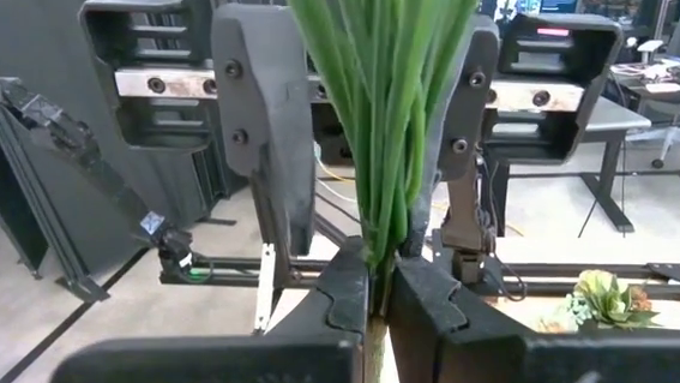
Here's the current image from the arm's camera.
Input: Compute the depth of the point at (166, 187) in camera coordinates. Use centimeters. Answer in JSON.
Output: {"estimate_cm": 255}
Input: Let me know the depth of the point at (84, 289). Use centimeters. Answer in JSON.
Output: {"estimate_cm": 220}
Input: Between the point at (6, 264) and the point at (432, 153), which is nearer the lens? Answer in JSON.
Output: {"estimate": "point at (432, 153)"}
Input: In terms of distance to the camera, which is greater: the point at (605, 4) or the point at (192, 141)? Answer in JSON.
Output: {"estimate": "point at (605, 4)"}
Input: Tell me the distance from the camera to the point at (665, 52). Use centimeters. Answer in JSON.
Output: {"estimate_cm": 287}
